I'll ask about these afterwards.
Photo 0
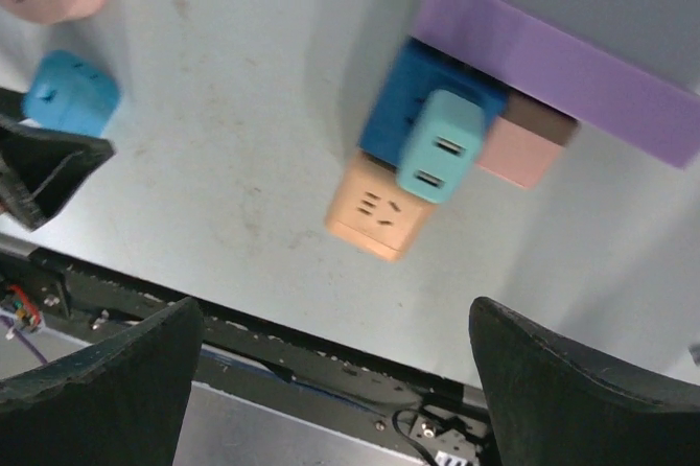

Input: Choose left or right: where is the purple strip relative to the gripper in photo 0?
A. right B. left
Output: A
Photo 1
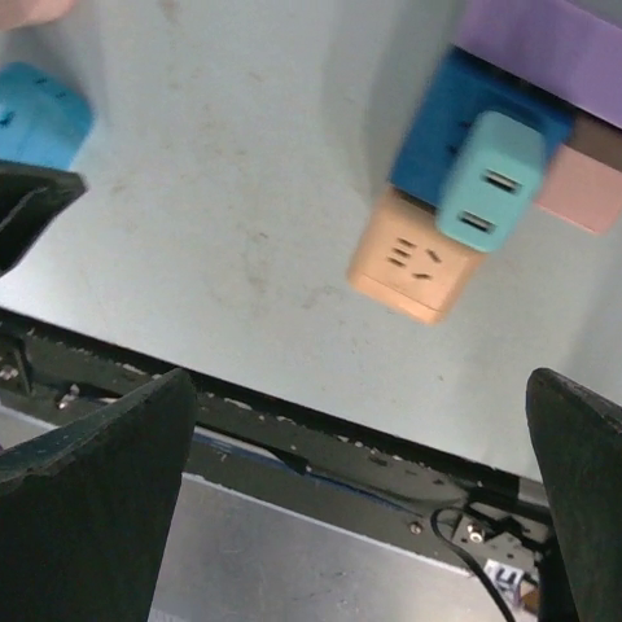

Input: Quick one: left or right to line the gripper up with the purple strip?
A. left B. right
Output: B
